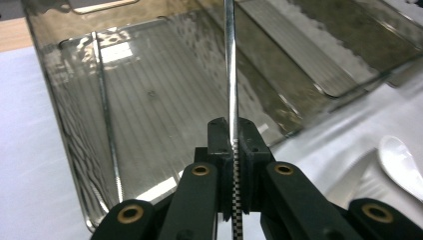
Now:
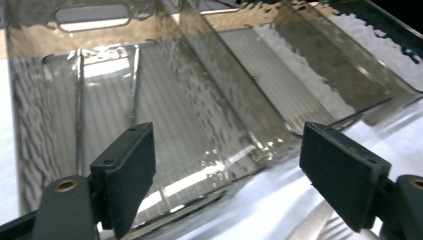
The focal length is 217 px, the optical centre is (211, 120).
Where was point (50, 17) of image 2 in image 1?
[62, 1]
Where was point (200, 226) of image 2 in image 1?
hidden
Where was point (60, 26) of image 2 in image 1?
[73, 8]
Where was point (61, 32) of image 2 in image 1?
[74, 15]
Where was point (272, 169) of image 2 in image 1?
[299, 136]
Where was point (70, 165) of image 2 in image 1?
[102, 145]
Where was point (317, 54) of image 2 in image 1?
[337, 16]
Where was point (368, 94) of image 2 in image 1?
[395, 53]
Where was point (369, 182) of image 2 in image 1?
on the gripper
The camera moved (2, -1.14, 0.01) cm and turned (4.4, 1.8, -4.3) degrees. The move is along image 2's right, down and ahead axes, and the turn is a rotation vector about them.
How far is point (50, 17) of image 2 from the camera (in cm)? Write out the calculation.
Match in image 1: (62, 1)
Lens distortion: small
With the camera's turn undone = (62, 1) rotated by (-4.4, -1.8, 4.3) degrees = (67, 9)
Disparity in x = 67 - 50 = 17 px
Pixels from centre = 67 - 211 = -144 px
Depth = (focal length × move right - pixels from centre × move ahead) / disparity = (217 × 2 - (-144) × 0.01) / 17 = (434 - (-1.44)) / 17 = 435.44 / 17 = 25.6 cm
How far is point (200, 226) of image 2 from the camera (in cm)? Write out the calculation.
Match in image 1: hidden, so can't triangulate
Estimated depth ≈ 19.9 cm
